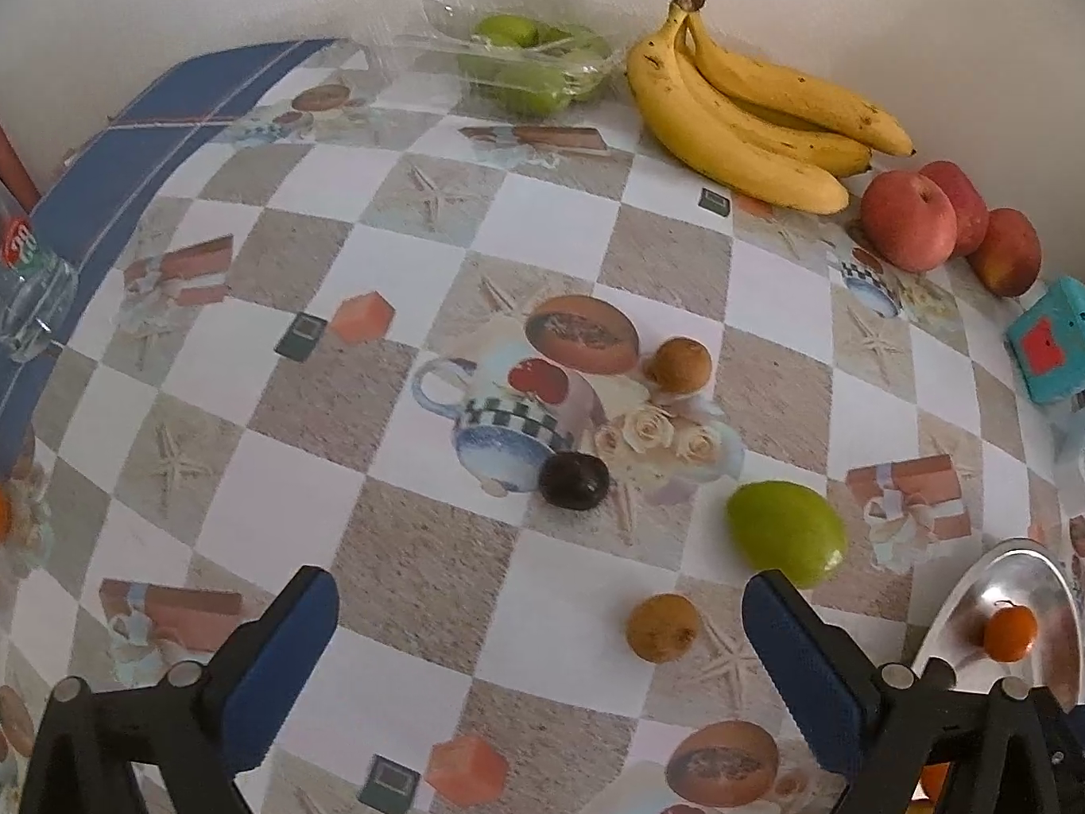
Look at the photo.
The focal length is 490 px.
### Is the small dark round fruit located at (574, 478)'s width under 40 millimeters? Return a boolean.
True

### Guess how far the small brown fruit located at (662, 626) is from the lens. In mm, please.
Depth: 156 millimeters.

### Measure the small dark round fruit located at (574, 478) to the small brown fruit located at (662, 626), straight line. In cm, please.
They're about 6.2 centimeters apart.

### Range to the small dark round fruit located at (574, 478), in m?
It's about 0.176 meters away.

